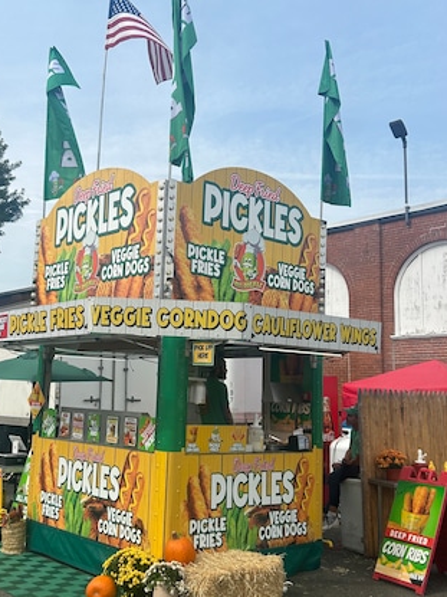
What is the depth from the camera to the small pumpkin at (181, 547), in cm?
621.1
